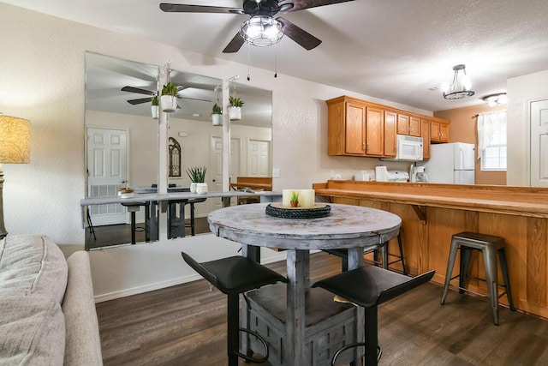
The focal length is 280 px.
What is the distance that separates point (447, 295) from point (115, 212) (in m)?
3.19

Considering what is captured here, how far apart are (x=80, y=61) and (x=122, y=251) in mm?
1720

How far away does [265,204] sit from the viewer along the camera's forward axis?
204cm

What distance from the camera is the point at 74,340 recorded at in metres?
0.70

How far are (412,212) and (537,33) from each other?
2.02 meters

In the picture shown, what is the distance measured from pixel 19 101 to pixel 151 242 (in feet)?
5.13

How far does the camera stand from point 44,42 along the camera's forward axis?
88.7 inches

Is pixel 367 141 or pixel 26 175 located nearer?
pixel 26 175

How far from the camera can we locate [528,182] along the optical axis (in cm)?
382

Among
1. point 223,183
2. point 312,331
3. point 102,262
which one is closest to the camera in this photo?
point 312,331

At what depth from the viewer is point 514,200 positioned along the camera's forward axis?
2.40 meters

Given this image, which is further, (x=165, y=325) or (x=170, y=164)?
(x=170, y=164)

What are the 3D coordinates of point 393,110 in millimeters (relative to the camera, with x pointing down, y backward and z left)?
(-1199, -4559, -1968)

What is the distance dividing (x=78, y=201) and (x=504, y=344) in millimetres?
3415

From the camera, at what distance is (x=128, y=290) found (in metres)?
2.57

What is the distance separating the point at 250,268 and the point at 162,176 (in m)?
1.89

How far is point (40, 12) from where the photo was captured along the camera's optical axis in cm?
223

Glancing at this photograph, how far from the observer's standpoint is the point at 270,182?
11.7ft

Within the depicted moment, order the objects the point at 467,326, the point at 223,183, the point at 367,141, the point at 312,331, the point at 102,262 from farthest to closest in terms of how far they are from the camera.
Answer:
the point at 367,141
the point at 223,183
the point at 102,262
the point at 467,326
the point at 312,331

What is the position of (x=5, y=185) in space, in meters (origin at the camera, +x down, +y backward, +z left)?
(0.02, -2.15, 2.09)

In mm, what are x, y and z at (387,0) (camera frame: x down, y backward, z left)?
(-1374, -2084, -855)

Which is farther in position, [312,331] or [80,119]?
[80,119]

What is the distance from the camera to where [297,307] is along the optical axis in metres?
1.34
